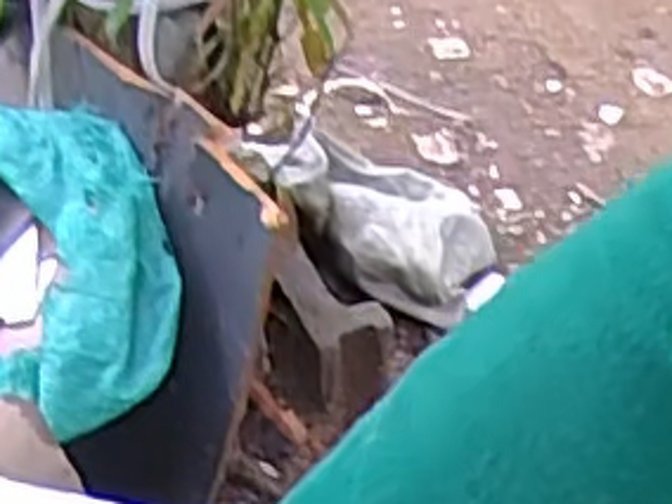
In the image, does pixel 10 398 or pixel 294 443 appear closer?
pixel 10 398

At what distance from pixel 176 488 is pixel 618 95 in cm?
172.0

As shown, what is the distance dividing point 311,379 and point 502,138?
0.88 metres

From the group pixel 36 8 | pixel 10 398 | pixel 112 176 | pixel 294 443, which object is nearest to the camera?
pixel 10 398

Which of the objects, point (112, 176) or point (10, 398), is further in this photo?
point (112, 176)

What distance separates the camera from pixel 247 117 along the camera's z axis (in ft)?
5.12

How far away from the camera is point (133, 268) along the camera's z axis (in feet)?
4.29

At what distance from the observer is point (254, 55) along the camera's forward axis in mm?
1509

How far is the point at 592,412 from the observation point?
269 mm

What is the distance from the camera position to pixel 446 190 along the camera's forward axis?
7.501 ft

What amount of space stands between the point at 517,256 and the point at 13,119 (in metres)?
1.03

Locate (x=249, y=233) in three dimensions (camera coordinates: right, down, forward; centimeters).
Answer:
(-8.1, -1.8, 128.5)

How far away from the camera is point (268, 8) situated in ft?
4.80

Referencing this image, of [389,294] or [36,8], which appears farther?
[389,294]

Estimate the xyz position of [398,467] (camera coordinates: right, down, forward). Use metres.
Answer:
(0.013, 0.045, 0.287)

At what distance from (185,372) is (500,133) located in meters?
1.27

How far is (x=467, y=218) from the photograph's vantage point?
6.835 ft

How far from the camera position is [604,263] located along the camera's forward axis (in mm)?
281

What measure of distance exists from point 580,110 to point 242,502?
1329 millimetres

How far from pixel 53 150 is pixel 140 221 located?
0.16m

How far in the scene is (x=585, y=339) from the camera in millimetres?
274

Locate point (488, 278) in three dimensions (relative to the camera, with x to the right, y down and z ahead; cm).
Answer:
(23.7, 4.0, 213.2)

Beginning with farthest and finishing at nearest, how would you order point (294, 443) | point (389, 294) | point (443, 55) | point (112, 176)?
point (443, 55)
point (389, 294)
point (294, 443)
point (112, 176)
